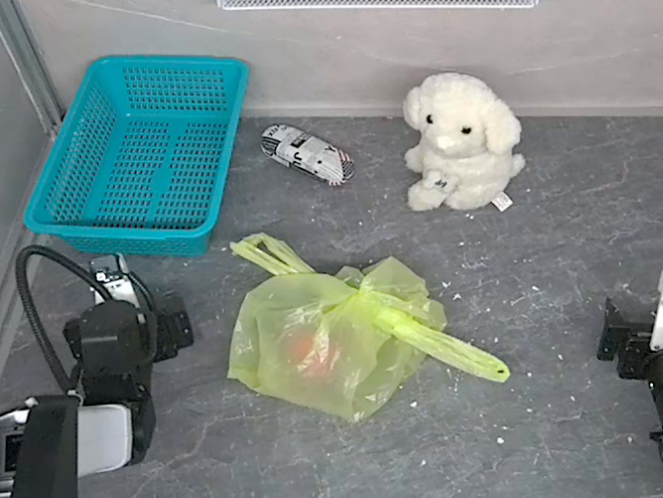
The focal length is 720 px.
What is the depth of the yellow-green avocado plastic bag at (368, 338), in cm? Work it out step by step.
Actual size ≈ 32.4 cm
Edge pixels: (235, 314), (500, 363)
Size in pixels = √((500 - 235)² + (363 - 314)²) = 269 px
Distance from the camera = focal length · actual size / size in pixels = 720 · 32.4 / 269 = 86.7 cm
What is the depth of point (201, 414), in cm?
90.9
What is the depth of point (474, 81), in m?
0.97
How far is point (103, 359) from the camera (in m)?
0.72
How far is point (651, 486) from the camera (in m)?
0.85
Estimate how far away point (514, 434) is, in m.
0.89
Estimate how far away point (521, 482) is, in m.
0.86
